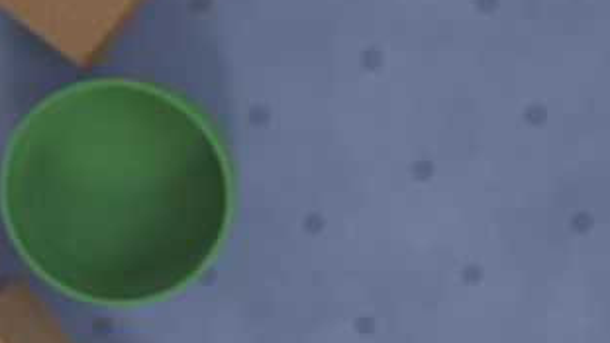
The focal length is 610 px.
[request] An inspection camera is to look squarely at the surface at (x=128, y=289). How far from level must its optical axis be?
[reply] 0 degrees
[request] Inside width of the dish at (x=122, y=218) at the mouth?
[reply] 0.088 meters
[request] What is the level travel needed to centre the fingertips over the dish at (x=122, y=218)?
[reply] 0.080 meters
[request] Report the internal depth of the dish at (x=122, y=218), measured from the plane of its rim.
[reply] 0.030 meters
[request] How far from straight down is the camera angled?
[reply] 10 degrees
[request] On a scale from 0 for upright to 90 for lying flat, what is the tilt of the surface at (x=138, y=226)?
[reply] 90 degrees
